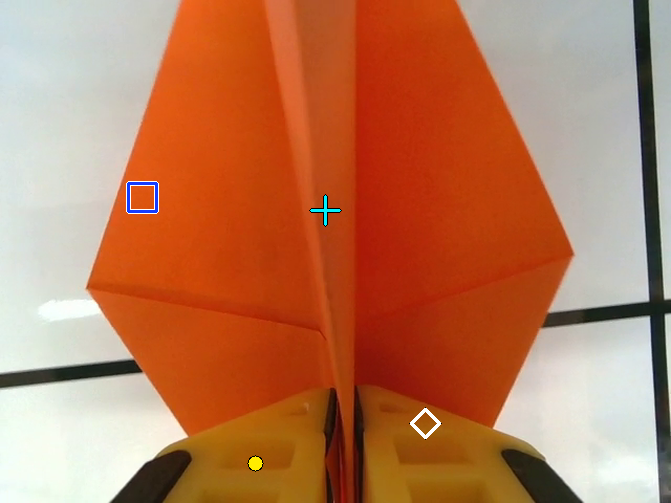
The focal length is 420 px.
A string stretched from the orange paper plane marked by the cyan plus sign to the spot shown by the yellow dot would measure 54 mm.
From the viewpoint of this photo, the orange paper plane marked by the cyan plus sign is 97 mm away.
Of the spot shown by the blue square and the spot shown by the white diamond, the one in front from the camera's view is the spot shown by the white diamond.
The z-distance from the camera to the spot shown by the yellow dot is 71 mm.
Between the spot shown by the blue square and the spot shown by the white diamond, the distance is 78 mm.
